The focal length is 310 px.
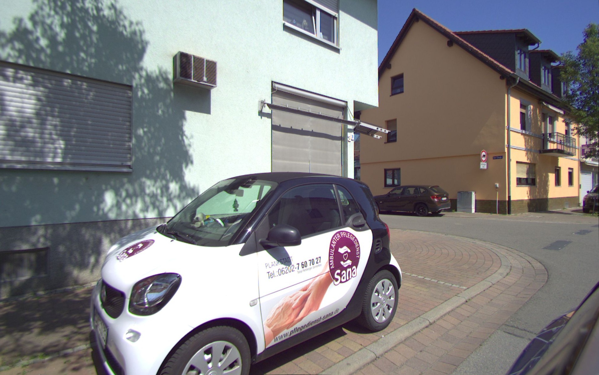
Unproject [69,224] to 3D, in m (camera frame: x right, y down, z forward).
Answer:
(-3.11, 0.54, 4.27)

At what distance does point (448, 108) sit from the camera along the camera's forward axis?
57.1ft

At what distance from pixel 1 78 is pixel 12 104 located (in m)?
0.32

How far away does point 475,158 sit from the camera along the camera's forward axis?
16.3 metres

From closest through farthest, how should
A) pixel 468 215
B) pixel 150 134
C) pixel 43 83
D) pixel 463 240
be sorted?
pixel 43 83
pixel 150 134
pixel 463 240
pixel 468 215

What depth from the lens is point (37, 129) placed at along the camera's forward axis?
13.5 ft

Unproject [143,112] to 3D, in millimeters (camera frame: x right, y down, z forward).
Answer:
(-2428, -1109, 4965)

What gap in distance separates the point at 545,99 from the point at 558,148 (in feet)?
9.22

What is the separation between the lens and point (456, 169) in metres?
17.1

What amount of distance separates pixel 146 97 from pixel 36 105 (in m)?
1.39

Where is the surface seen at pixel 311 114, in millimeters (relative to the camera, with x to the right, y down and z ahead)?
(362, -1523, 7079)

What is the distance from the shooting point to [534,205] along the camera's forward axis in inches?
670

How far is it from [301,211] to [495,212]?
15.1 meters

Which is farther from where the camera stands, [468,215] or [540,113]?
[540,113]

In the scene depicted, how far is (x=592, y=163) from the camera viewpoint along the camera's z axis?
24.2m

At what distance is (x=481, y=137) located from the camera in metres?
16.0

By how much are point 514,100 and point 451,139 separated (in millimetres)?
3297

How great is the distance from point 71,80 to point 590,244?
10878 millimetres

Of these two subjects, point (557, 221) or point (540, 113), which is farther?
point (540, 113)

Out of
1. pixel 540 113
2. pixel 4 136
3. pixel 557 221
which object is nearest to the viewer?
pixel 4 136

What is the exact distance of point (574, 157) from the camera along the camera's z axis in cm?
2170

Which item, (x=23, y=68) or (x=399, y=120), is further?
(x=399, y=120)

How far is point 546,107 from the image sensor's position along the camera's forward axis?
18433 millimetres
